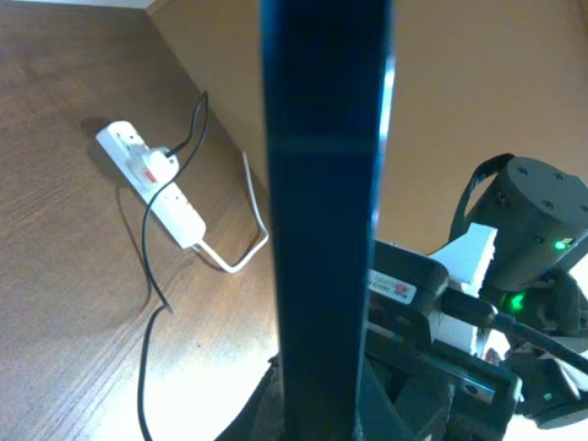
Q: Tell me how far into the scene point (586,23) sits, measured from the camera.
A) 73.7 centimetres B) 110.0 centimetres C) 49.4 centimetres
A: A
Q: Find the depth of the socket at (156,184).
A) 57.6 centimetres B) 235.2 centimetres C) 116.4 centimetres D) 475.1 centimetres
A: A
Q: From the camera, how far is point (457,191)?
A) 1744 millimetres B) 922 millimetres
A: B
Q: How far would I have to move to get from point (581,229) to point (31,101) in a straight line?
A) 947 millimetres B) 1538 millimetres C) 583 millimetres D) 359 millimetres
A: C
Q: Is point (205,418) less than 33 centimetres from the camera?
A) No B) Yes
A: A
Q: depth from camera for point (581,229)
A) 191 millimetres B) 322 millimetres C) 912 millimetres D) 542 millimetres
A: A
